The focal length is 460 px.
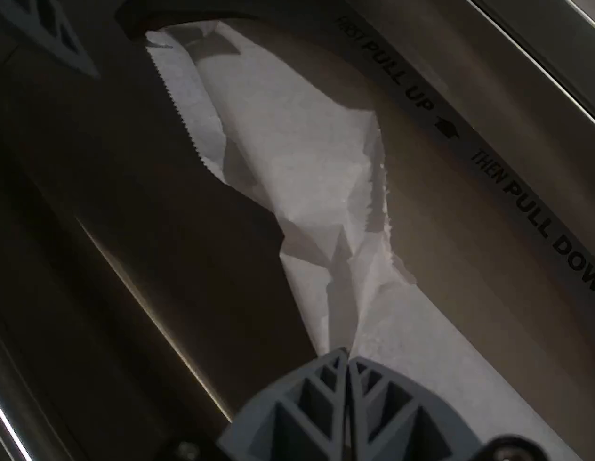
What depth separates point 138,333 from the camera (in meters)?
0.20

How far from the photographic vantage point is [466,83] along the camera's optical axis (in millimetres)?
159

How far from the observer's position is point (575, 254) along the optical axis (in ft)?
0.50

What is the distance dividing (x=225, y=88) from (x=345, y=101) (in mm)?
47

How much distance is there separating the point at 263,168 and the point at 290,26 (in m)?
0.07

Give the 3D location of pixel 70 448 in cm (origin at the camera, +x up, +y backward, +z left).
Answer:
(-7.2, -14.8, 7.7)

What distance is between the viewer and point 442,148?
0.17 m

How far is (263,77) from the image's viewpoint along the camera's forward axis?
182 mm

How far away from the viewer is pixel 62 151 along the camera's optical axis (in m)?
0.21

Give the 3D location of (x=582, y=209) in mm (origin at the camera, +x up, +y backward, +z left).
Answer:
(8, -144, -96)

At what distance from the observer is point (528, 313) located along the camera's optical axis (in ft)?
0.52

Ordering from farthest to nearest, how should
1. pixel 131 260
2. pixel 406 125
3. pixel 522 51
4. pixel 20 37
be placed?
pixel 131 260 → pixel 406 125 → pixel 522 51 → pixel 20 37

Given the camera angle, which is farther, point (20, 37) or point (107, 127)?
point (107, 127)

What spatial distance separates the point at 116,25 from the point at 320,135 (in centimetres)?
11.6

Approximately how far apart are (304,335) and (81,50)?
0.12 m

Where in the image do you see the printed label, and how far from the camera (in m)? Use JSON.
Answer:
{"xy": [524, 191], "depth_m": 0.159}

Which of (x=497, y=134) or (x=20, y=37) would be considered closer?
(x=20, y=37)

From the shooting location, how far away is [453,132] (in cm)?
16.9
